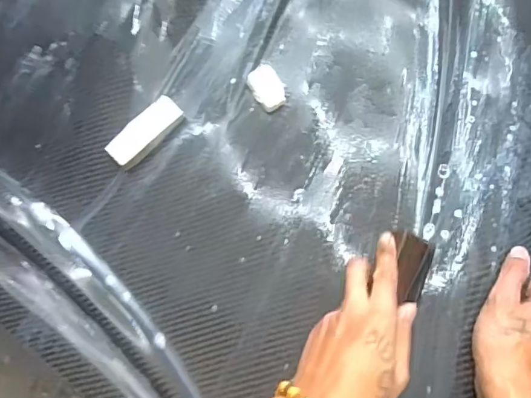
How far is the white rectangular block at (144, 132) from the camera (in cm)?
51.8
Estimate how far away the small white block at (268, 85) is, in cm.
51.8
